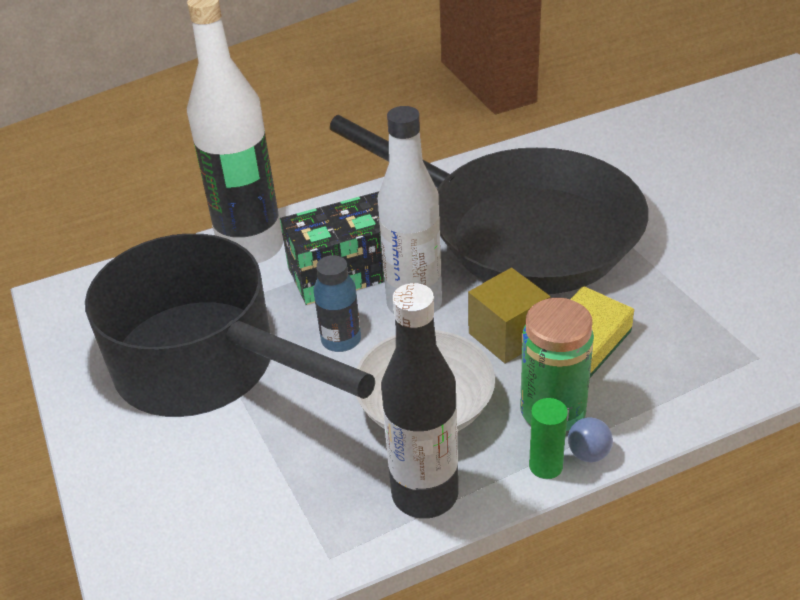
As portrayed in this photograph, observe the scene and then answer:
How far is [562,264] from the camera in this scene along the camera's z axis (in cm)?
110.9

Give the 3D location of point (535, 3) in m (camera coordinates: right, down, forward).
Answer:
(0.380, -0.832, 2.827)

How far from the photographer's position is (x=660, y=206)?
3.886 feet

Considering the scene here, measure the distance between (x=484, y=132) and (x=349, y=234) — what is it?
1.956 meters

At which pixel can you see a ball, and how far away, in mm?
(590,439), 883 mm

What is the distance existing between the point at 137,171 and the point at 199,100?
6.426ft

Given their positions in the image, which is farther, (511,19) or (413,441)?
(511,19)

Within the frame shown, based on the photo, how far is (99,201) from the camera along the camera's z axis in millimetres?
2790

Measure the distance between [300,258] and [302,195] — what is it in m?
1.741

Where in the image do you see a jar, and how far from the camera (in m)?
[557,357], 0.866 m

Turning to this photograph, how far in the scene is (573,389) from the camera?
2.932ft

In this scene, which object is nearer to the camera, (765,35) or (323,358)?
(323,358)

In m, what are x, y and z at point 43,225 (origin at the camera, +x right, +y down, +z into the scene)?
(-0.963, -0.201, 2.721)

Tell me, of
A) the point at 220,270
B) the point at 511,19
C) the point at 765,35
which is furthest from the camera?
the point at 765,35

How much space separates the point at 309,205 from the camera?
1224 millimetres

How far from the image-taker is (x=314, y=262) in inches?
41.50

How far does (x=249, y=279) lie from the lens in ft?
3.397

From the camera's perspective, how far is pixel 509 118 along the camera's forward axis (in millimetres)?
2995

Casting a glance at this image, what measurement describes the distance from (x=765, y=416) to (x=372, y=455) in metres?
0.367
